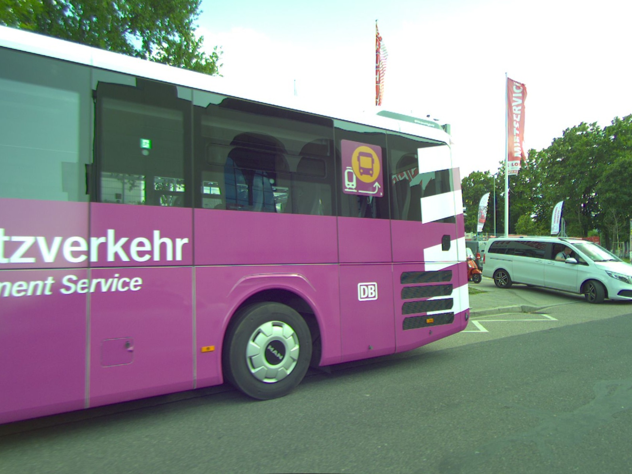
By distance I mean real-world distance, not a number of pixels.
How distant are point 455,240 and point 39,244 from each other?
4918mm

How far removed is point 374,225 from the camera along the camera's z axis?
4.84 meters

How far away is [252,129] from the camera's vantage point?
4.19m

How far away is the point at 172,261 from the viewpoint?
351 cm

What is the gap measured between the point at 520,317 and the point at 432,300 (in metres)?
4.61

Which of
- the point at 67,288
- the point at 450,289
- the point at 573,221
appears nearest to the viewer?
the point at 67,288

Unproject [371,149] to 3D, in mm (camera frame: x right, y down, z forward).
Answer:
(713, -1075, 4984)

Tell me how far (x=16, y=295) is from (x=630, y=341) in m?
8.02

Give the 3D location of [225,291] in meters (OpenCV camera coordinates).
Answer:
(-0.87, 0.51, 3.72)

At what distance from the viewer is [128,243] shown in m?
3.33

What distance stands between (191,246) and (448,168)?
3.84m

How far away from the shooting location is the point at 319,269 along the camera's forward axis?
4.34 metres

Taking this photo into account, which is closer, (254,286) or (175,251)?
(175,251)

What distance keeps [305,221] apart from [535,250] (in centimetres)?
1218

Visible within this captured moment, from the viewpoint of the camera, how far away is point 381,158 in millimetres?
4855

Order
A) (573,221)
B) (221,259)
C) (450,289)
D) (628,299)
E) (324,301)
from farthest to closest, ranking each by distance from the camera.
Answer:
(573,221) → (628,299) → (450,289) → (324,301) → (221,259)

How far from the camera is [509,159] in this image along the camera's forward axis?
24.4m

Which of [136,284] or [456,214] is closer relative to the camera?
[136,284]

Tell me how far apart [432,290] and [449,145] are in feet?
6.72

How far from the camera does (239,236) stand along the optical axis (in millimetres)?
3889

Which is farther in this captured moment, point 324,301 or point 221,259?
point 324,301

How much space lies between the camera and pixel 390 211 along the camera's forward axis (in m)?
5.30

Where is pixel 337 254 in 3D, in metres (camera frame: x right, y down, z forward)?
(0.24, 0.19, 4.47)
